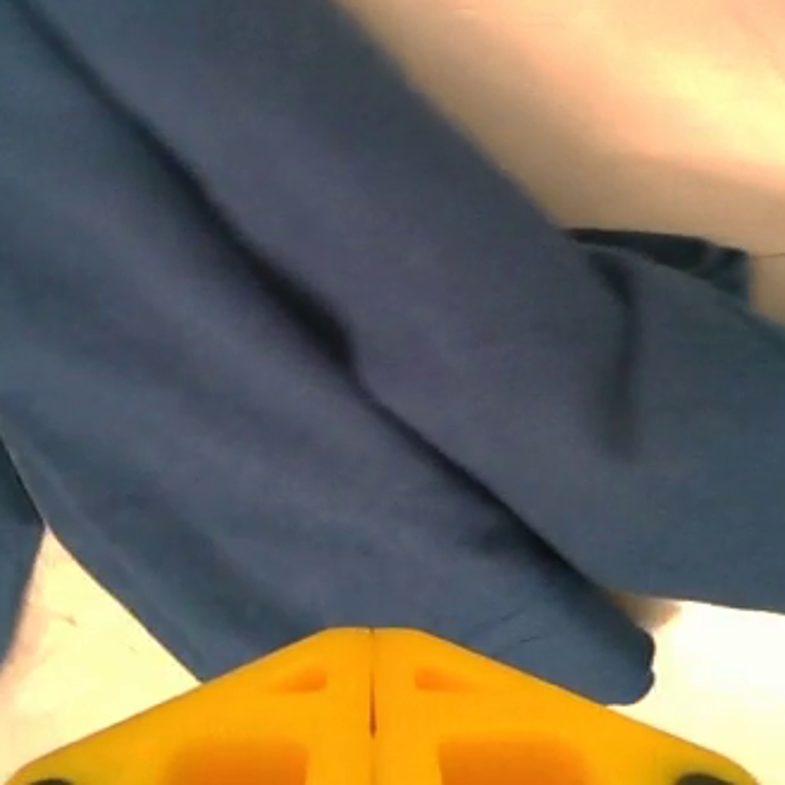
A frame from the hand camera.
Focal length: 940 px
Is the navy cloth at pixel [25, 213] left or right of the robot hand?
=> Left.
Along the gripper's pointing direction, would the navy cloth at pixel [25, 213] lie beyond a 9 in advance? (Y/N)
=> N.
